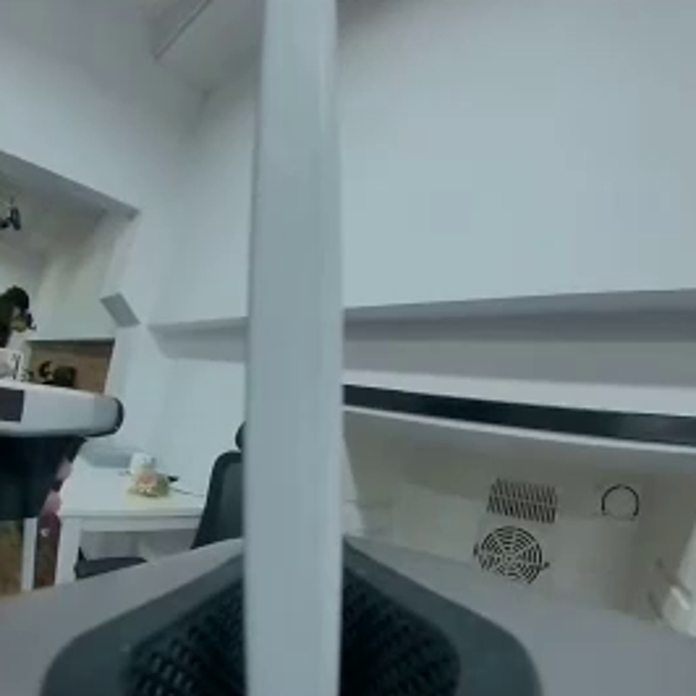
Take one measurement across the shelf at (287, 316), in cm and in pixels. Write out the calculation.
Real size ≈ 1.6 cm
Endpoints: (251, 316), (345, 317)
Size in the image = √((345 − 251)² + (317 − 316)²) = 94 px
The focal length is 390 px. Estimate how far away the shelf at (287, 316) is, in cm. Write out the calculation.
Distance from the camera = focal length × real size ÷ size in the image = 390 × 1.6 ÷ 94 = 6.6 cm
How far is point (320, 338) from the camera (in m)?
0.07
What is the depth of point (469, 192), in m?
0.88
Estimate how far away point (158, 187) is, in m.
2.16
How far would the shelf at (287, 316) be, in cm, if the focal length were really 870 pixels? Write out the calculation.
Distance from the camera = focal length × real size ÷ size in the image = 870 × 1.6 ÷ 94 = 14.8 cm
